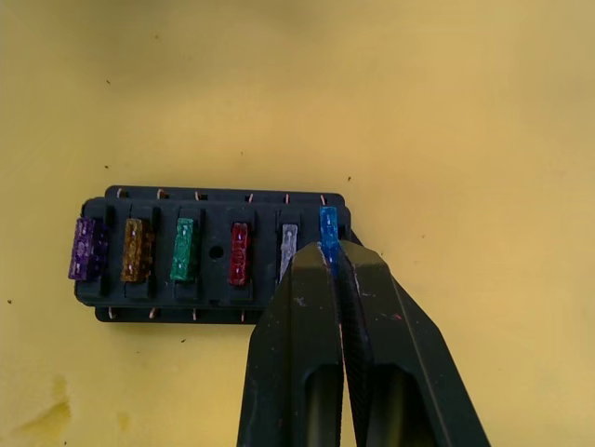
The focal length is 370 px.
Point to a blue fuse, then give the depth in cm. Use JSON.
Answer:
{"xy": [327, 224], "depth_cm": 11.2}

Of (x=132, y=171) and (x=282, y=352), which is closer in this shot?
(x=282, y=352)

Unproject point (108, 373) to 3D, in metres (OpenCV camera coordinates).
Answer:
(-0.074, 0.060, 0.141)

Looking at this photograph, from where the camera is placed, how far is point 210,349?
5.64 inches

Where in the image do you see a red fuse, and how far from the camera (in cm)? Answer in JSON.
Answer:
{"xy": [239, 252], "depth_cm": 12.2}

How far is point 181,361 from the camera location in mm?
142

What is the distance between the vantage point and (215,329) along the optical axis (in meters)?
0.144

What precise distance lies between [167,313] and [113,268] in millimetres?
27

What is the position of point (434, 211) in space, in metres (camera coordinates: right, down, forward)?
(0.058, -0.003, 0.154)

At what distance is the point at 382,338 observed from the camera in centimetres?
6.3

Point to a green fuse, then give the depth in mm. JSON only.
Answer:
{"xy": [182, 250], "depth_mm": 120}

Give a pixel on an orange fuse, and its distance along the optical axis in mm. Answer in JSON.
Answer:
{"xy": [136, 250], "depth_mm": 119}

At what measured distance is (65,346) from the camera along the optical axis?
0.467ft

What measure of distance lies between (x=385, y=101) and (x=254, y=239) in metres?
0.085

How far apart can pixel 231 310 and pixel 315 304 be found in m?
0.078

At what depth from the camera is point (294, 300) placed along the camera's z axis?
7.0 centimetres

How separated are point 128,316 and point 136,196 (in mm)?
46

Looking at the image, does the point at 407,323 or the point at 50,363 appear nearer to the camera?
the point at 407,323

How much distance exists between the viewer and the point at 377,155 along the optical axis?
0.156 m

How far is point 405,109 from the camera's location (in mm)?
159

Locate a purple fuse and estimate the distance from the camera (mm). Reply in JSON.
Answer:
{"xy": [85, 250], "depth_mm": 118}

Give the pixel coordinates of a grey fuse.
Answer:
[287, 250]
